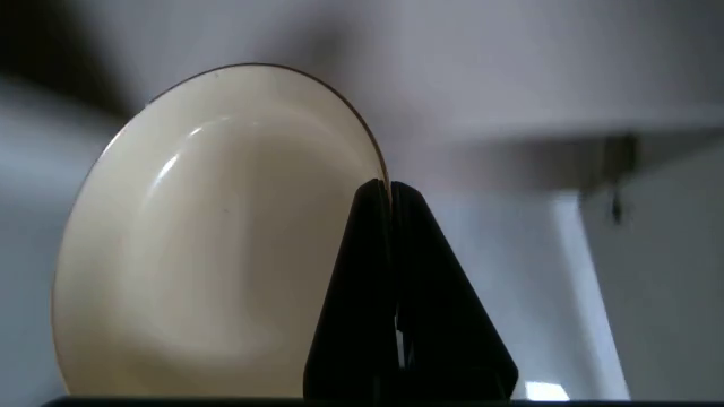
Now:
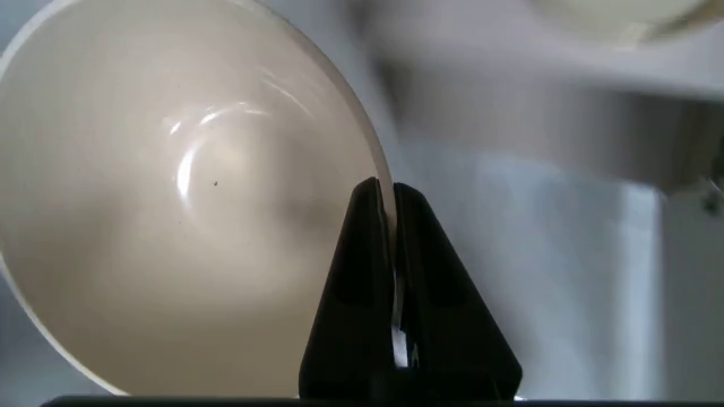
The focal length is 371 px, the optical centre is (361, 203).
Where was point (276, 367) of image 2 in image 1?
out of view
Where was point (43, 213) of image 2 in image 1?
out of view
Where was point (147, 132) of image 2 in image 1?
out of view
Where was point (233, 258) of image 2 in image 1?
out of view
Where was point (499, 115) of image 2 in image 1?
[409, 159]
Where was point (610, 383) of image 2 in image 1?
out of view
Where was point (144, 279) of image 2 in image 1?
out of view
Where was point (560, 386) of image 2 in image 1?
out of view
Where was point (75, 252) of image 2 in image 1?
out of view
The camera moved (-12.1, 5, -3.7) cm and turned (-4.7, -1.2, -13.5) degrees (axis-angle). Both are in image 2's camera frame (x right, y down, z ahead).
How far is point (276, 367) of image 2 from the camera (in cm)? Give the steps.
In image 1: out of view, so can't triangulate
Depth by eye ~ 15.5 cm
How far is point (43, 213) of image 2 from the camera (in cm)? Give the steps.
In image 1: out of view, so can't triangulate
Depth by eye ~ 16.1 cm
